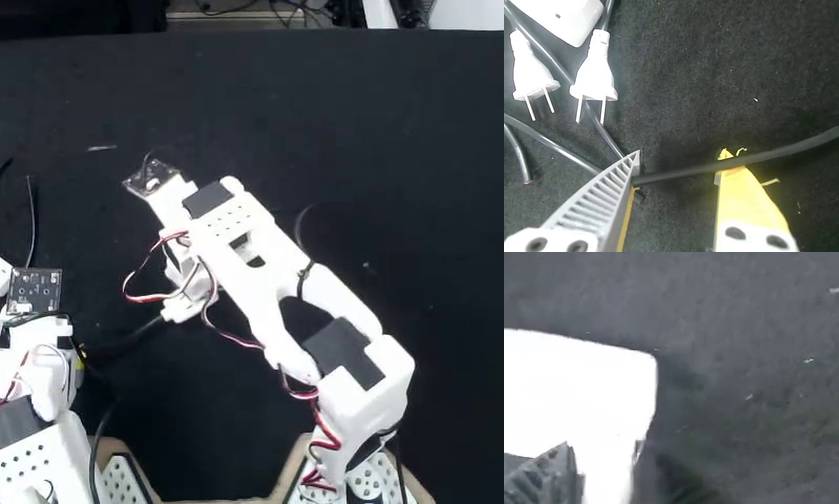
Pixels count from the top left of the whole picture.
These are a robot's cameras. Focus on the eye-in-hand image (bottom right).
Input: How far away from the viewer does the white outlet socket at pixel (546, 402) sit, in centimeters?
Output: 12.5 centimeters.
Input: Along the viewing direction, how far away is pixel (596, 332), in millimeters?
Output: 132 millimeters.
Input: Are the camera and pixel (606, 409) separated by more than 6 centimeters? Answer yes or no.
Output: Yes.
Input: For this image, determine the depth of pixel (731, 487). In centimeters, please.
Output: 15.8 centimeters.
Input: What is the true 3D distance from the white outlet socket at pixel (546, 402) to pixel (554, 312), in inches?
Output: 1.0 inches.
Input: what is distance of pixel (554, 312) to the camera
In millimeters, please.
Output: 129 millimeters.
